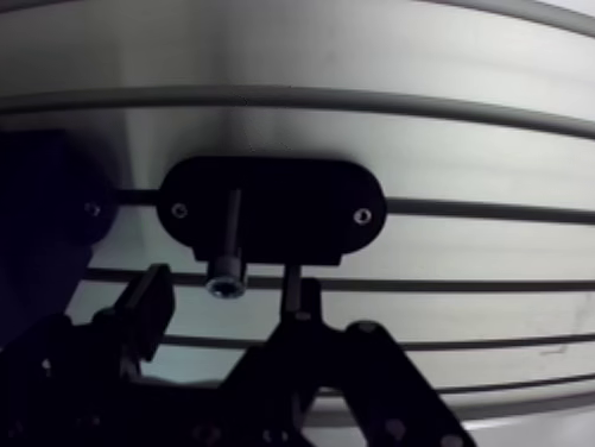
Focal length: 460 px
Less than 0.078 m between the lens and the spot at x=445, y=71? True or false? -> false
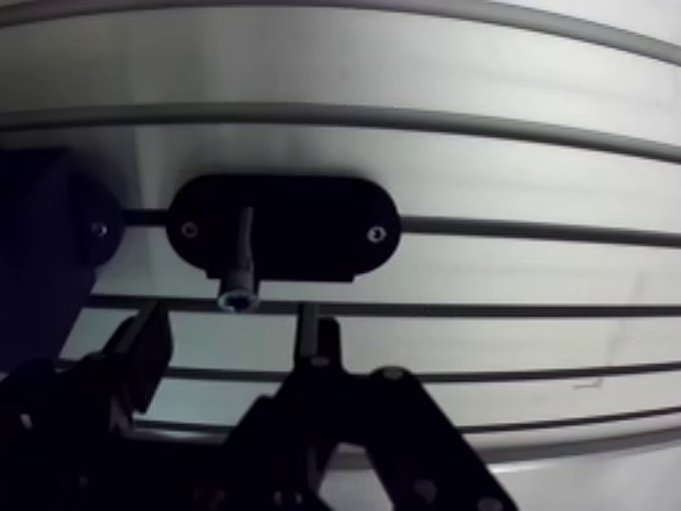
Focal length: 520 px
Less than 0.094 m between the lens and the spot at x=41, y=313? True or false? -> false
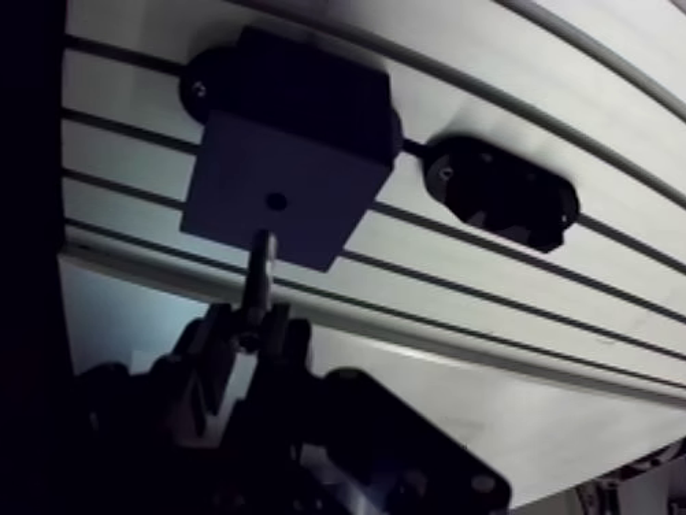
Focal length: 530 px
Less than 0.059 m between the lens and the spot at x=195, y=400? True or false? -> false
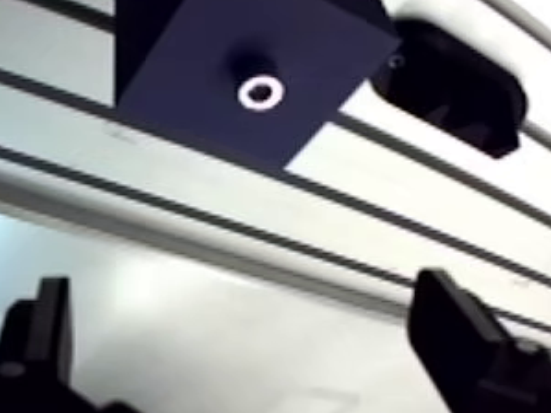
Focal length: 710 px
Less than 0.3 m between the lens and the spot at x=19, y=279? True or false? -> false
